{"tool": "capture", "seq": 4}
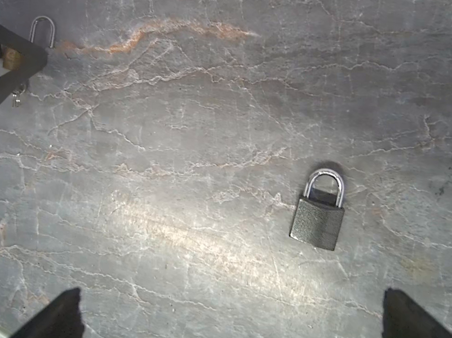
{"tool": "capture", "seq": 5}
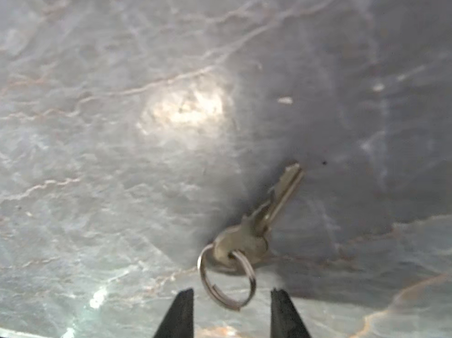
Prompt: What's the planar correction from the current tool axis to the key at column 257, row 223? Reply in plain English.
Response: The offset is 0.3 inches to the right and 1.0 inches up.

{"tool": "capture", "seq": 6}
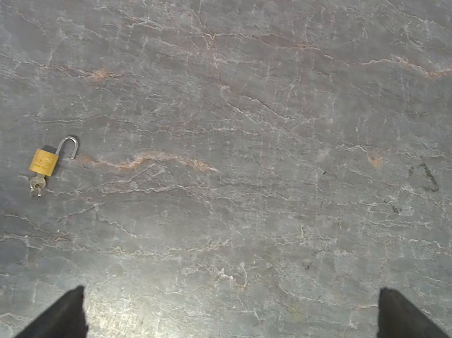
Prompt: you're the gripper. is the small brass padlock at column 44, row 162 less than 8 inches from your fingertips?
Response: no

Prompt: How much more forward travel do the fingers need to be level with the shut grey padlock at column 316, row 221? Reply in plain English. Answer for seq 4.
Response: 3.9 inches or so.

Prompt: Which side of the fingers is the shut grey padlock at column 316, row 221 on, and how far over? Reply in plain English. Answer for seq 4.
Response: 2.4 inches to the right to line up with the shut grey padlock at column 316, row 221.

